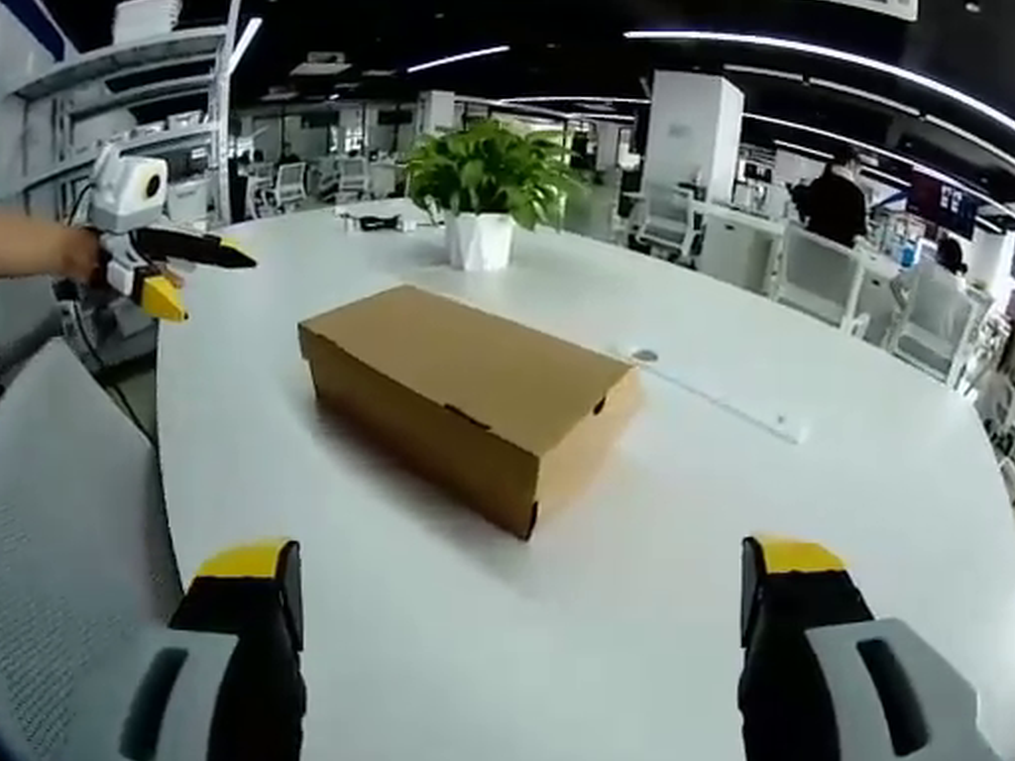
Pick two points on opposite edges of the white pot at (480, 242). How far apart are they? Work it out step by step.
Real span ≈ 13.9 cm
Opposite edges: (447, 242), (512, 242)
Span in the image = 512 - 447 = 65 px
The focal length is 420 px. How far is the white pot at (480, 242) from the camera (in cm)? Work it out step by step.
Distance from the camera = focal length · real span / span in the image = 420 · 13.9 / 65 = 89.8 cm
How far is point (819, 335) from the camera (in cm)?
73.8
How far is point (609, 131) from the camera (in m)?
5.64
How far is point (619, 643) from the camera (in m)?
0.22
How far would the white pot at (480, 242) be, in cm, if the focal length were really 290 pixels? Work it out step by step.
Distance from the camera = focal length · real span / span in the image = 290 · 13.9 / 65 = 62.0 cm
